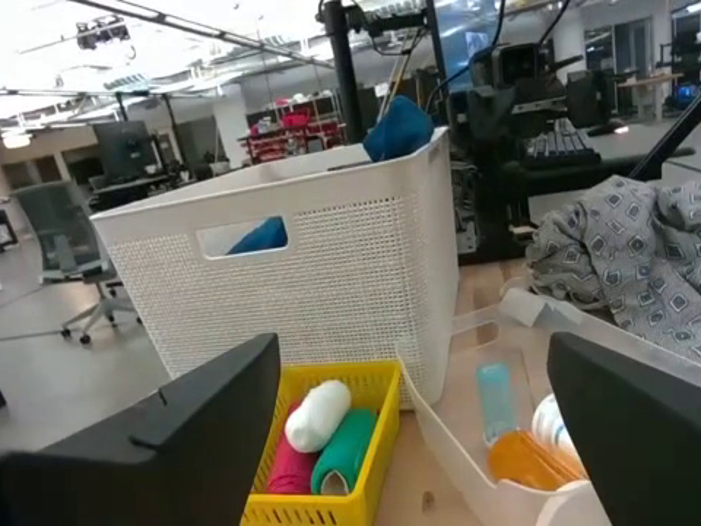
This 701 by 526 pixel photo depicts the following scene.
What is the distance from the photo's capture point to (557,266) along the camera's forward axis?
51.5 centimetres

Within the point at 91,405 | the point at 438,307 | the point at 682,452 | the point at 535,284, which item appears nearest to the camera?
the point at 682,452

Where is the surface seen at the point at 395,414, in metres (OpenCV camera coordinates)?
(0.035, 0.117, 0.363)

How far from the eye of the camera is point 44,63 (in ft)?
15.901

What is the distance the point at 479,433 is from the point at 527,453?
0.096m

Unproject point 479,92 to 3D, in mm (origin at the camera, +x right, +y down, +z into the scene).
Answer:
(147, -193, 530)

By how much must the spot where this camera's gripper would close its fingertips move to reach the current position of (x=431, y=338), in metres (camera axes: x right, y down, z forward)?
(0.054, 0.044, 0.291)

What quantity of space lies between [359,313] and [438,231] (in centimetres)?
13.5

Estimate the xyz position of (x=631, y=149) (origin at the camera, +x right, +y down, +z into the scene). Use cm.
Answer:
(61.7, -24.9, 100.4)

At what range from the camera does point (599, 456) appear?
8.4cm

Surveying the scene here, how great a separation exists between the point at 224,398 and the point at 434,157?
394mm

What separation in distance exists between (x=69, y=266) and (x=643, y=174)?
365.7 cm

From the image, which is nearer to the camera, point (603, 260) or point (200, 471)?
point (200, 471)

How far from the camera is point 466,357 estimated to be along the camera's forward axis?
479mm

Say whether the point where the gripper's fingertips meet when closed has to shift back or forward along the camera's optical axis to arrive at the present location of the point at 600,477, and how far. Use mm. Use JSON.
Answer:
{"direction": "back", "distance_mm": 25}

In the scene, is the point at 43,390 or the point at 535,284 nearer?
the point at 535,284

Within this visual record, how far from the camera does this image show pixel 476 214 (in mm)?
720

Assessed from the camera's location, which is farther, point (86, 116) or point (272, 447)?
point (86, 116)

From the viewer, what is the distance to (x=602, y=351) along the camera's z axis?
90 mm

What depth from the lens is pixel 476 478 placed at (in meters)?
0.269

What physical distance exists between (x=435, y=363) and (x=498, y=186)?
38.0 centimetres

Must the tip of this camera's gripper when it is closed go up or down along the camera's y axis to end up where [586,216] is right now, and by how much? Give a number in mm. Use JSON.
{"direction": "up", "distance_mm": 72}

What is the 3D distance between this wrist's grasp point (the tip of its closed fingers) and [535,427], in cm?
23.6

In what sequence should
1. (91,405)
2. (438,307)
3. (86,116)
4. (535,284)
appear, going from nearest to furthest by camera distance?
(438,307), (535,284), (91,405), (86,116)

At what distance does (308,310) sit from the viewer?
1.309 ft

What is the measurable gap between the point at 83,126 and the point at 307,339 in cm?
564.6

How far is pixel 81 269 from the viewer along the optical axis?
340.9 cm
